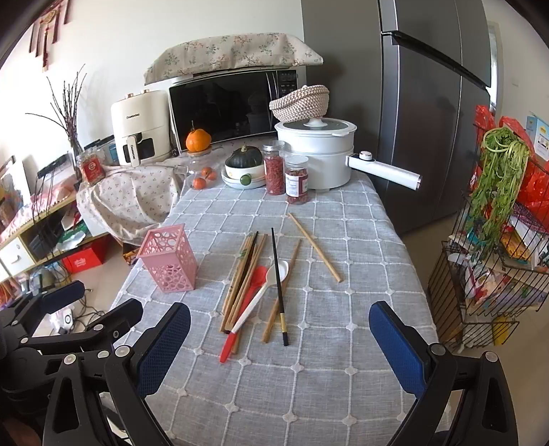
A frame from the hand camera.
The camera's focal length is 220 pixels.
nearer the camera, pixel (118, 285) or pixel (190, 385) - Pixel (190, 385).
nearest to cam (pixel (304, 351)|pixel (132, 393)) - Pixel (132, 393).
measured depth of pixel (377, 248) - 16 in.
